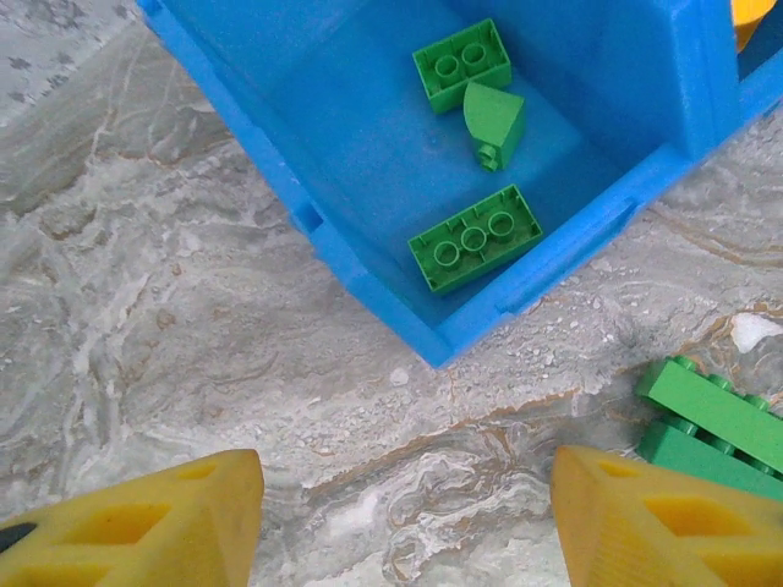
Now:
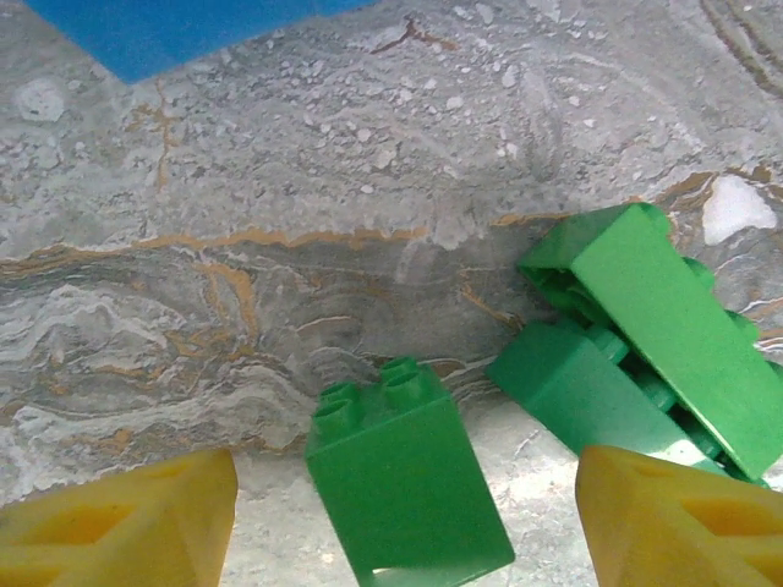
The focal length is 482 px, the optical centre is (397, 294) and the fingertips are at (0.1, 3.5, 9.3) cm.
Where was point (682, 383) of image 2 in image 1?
[731, 438]
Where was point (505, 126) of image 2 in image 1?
[603, 327]
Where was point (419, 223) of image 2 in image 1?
[575, 385]
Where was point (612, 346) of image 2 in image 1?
[687, 427]
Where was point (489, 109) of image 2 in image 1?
[592, 321]
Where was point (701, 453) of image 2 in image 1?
[761, 472]
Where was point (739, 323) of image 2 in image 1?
[750, 400]
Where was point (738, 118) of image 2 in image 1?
[731, 283]
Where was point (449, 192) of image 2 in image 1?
[585, 366]
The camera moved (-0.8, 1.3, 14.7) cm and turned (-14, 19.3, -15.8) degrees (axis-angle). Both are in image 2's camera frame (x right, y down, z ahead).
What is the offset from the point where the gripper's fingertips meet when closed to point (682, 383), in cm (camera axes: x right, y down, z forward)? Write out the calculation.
In image 1: (731, 438)
Lens distortion: small
Corrected for the turn = (731, 438) rotated by (14, -19.3, 15.8) degrees = (495, 355)
Shift in x = 495 - 682 = -187 px
Pixels from centre = 495 - 397 = 98 px
Depth = (focal length * move right - pixels from centre * move ahead) / shift = (482 * (-0.8) - 98 * 14.7) / (-187) = (-385.6 - 1440.6) / (-187) = -1826.2 / (-187) = 9.8 cm
Right of the camera = (x - centre x) * depth / focal length = (682 - 397) * 9.8 / 482 = 5.8 cm
Down from the camera = (y - centre y) * depth / focal length = (383 - 294) * 9.8 / 482 = 1.8 cm
Offset = (right, down, depth) - fingertips = (5.8, 1.8, 9.8) - (0.1, 3.5, 9.3) = (5.7, -1.7, 0.5) cm
Would closing now pinch that exact spot? no
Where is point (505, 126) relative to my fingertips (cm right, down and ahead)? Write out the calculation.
In image 1: (603, 327)
Lens distortion: small
Corrected for the turn = (603, 327) rotated by (14, -19.3, 15.8) degrees = (431, 240)
Shift in y = 240 - 126 = 114 px
Pixels from centre = 240 - 294 = -54 px
Depth = (focal length * move down - pixels from centre * move ahead) / shift = (482 * 1.3 - (-54) * 14.7) / 114 = (626.6 - (-793.8)) / 114 = 1420.4 / 114 = 12.5 cm
Right of the camera = (x - centre x) * depth / focal length = (505 - 397) * 12.5 / 482 = 2.8 cm
Down from the camera = (y - centre y) * depth / focal length = (126 - 294) * 12.5 / 482 = -4.4 cm
Offset = (right, down, depth) - fingertips = (2.8, -4.4, 12.5) - (0.1, 3.5, 9.3) = (2.7, -7.9, 3.2) cm
Would closing now pinch that exact spot? no
